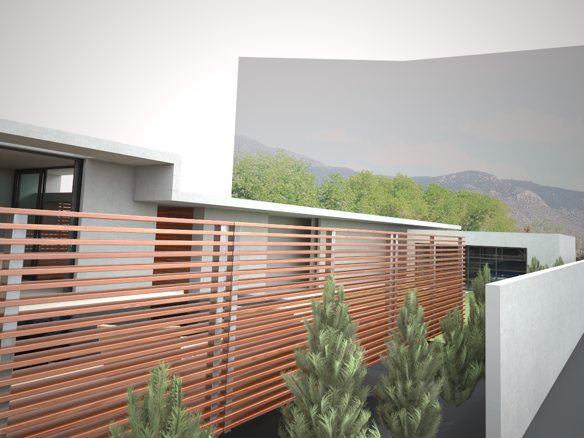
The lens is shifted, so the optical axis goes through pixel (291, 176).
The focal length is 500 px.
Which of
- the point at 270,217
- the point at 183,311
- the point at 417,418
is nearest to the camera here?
the point at 183,311

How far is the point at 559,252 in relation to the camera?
21.5 metres

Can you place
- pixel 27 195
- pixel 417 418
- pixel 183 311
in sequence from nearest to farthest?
pixel 183 311
pixel 417 418
pixel 27 195

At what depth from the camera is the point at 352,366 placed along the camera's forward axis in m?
4.03

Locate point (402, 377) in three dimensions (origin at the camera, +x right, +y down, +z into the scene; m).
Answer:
(1.23, 2.23, 5.61)

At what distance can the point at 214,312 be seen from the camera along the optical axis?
167 inches

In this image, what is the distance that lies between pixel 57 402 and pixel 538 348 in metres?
8.32

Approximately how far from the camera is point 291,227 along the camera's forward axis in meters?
5.12

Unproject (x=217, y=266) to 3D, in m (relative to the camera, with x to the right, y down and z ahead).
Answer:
(-0.63, 0.76, 4.27)

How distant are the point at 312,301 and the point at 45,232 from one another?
15062mm

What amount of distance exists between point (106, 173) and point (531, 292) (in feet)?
32.4

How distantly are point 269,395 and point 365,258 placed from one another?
2.31m

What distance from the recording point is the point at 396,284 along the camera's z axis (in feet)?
24.3

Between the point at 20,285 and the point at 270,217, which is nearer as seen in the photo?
the point at 20,285

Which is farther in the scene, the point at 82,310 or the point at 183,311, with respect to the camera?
the point at 183,311

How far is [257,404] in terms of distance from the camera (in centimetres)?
458

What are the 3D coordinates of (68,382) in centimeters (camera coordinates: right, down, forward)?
(-136, 126, 307)

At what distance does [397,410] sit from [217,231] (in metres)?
2.87

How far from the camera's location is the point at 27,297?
2.94 meters

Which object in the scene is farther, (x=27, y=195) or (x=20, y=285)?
(x=27, y=195)

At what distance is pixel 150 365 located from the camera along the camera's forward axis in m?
3.59

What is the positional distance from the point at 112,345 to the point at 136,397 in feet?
2.32

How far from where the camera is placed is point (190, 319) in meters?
3.92
